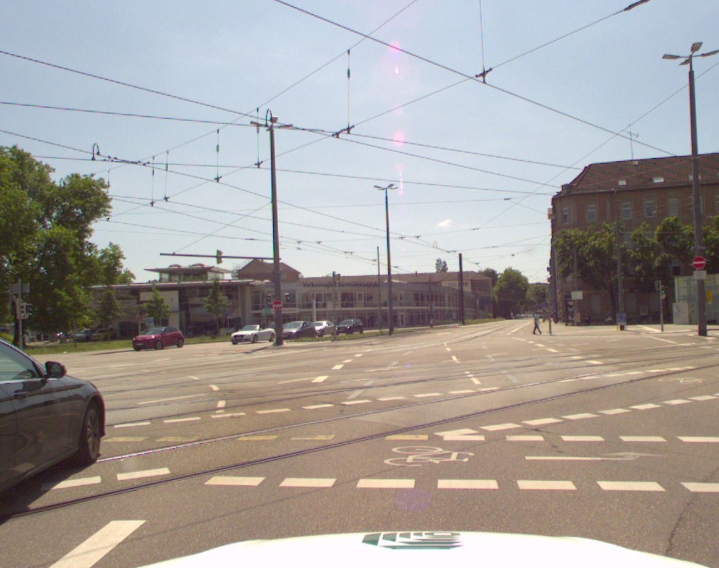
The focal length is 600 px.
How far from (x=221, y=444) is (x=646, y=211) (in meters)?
76.4

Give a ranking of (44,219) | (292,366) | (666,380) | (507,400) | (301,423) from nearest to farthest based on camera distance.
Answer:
1. (301,423)
2. (507,400)
3. (666,380)
4. (292,366)
5. (44,219)

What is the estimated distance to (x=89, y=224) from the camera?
208ft

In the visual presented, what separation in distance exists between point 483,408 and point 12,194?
5251cm

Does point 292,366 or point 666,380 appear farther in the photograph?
point 292,366

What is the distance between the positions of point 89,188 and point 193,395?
56861mm

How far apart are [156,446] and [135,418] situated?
2.47 m

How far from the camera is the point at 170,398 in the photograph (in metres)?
11.8

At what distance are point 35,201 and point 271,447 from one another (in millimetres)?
65856

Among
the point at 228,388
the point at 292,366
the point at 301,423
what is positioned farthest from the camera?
the point at 292,366

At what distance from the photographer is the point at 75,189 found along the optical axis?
6183 cm

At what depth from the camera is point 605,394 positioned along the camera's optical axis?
32.3 ft

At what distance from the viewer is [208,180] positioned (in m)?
17.2

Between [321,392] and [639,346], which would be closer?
[321,392]

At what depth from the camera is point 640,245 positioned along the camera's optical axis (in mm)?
68127

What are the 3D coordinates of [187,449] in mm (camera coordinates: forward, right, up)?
(6840, -1913, -1841)

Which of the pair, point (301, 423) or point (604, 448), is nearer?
point (604, 448)

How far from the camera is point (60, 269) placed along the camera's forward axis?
190 feet

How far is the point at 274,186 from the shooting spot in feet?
125

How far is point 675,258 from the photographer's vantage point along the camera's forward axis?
6696cm

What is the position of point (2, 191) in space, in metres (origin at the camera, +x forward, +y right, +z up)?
(53.28, -29.89, 7.61)

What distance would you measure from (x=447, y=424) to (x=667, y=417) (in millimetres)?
3025

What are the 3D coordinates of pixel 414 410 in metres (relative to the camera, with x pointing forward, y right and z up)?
(8.92, 0.84, -1.89)
